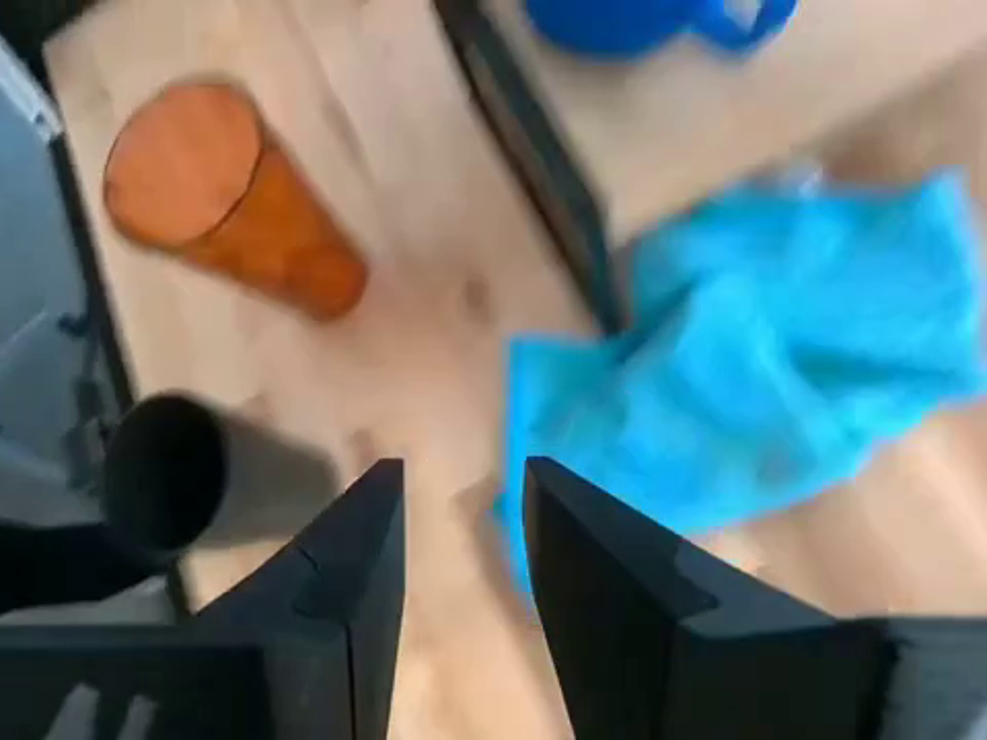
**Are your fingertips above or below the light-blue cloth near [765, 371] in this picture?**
In the picture, the fingertips are below the light-blue cloth near [765, 371].

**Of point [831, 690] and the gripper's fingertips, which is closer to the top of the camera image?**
The gripper's fingertips are nearer the top of the camera image than point [831, 690].

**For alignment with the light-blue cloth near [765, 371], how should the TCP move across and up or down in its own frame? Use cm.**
You'd move 16.0 centimeters right and 5.5 centimeters down.

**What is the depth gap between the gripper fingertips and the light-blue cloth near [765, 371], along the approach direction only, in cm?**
Close to 20.1 centimeters.

